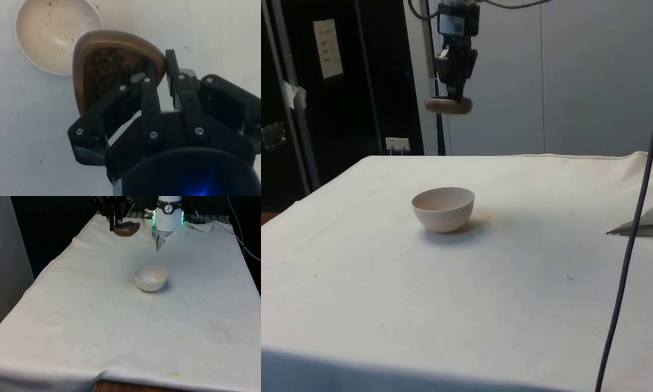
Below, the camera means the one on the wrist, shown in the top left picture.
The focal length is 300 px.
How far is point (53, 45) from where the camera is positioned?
1.509ft

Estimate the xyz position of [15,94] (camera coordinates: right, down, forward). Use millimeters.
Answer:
(-197, -6, 520)

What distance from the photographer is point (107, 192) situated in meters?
0.65

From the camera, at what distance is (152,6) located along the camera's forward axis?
0.44 m

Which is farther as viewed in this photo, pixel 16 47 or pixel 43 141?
pixel 43 141

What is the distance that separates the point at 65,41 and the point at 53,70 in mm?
51

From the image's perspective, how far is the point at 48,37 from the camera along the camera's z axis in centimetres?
45.6

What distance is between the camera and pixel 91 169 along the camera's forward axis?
2.006 ft

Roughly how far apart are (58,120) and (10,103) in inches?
3.44

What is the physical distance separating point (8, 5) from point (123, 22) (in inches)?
6.55

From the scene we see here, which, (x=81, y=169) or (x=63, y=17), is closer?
(x=63, y=17)

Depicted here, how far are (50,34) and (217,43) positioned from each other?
0.823ft

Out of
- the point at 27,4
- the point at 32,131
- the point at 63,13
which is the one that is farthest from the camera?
the point at 32,131

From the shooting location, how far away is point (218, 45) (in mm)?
472

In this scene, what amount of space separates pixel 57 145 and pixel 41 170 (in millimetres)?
78

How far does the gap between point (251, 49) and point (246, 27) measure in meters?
0.04

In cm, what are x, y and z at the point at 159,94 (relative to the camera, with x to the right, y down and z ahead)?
(4.9, -0.5, 51.7)

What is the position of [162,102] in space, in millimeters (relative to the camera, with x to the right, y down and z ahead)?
(54, 7, 523)

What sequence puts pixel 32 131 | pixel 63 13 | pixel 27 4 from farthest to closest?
pixel 32 131, pixel 63 13, pixel 27 4

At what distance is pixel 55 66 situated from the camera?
1.476ft

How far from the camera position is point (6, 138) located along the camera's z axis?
0.57 meters

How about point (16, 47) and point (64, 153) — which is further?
point (64, 153)

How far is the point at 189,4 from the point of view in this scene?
441mm
